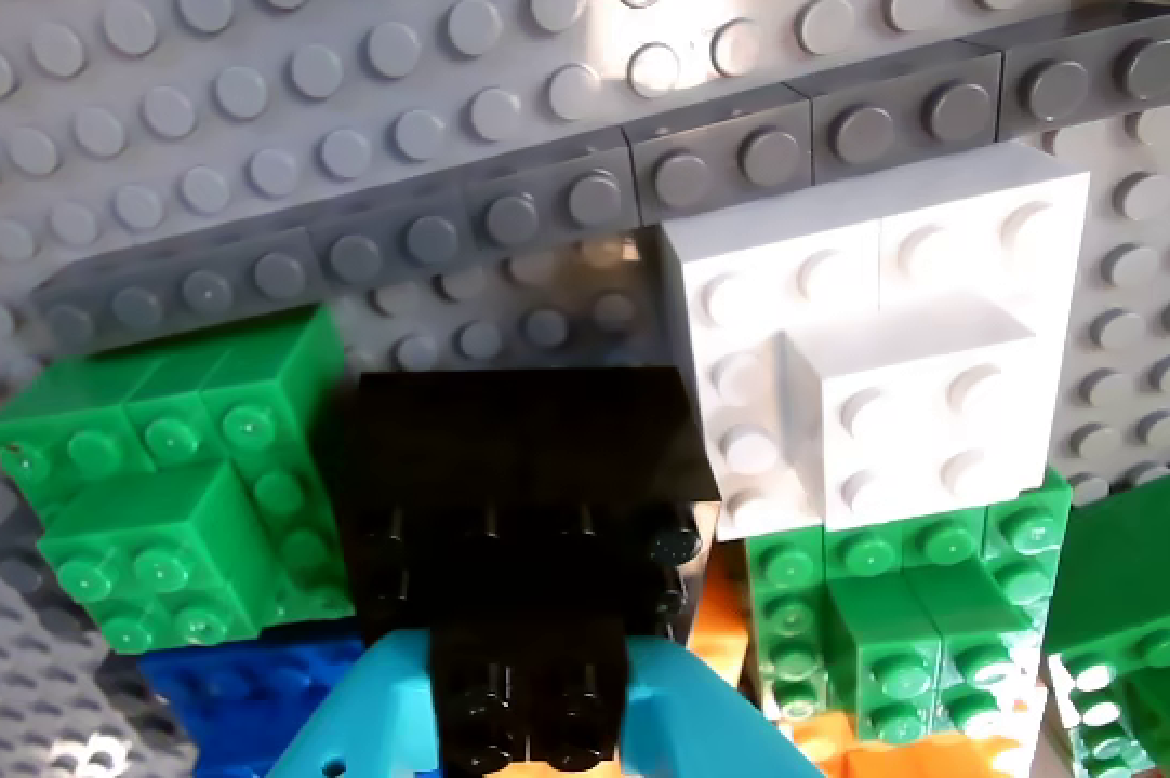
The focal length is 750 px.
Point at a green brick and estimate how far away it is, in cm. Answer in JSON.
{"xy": [883, 651], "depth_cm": 6.9}
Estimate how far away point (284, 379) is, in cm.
6.8
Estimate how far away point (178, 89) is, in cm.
6.9
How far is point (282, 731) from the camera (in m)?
0.087
